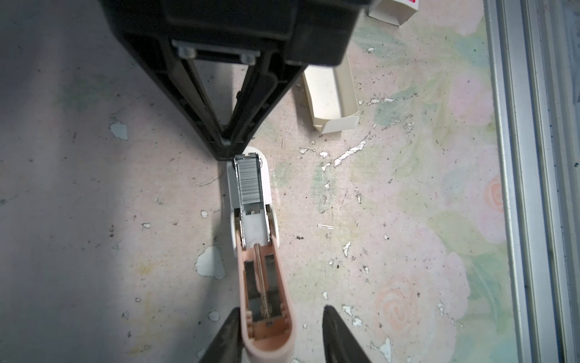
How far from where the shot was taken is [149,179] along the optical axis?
132 millimetres

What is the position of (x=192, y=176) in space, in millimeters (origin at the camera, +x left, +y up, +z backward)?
(60, 14, -137)

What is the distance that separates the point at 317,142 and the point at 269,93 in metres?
0.074

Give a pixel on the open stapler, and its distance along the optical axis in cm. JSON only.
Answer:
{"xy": [266, 188], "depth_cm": 13.3}

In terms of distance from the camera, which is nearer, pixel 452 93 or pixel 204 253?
pixel 204 253

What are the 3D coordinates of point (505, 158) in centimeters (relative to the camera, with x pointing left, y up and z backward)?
(-20.1, 3.4, -18.3)

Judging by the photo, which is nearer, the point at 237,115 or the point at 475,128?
the point at 237,115

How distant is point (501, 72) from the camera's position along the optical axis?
18.9cm

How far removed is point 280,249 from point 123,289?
10.1 centimetres

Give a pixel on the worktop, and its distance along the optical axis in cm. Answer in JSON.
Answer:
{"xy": [408, 251], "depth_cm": 16.1}

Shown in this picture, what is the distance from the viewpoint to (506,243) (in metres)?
0.177

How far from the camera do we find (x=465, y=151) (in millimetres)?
176

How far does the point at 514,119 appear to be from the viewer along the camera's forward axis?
188mm

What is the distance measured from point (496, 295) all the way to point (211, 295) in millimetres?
232

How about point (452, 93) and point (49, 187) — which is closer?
point (49, 187)

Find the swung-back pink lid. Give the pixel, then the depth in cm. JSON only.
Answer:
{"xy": [266, 343], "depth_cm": 7.8}

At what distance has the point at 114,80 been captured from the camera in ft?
0.435

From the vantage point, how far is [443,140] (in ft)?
0.568

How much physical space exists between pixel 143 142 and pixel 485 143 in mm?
275

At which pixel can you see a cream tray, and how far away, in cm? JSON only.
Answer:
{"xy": [332, 97], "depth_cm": 15.7}

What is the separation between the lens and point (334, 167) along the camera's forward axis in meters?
0.154
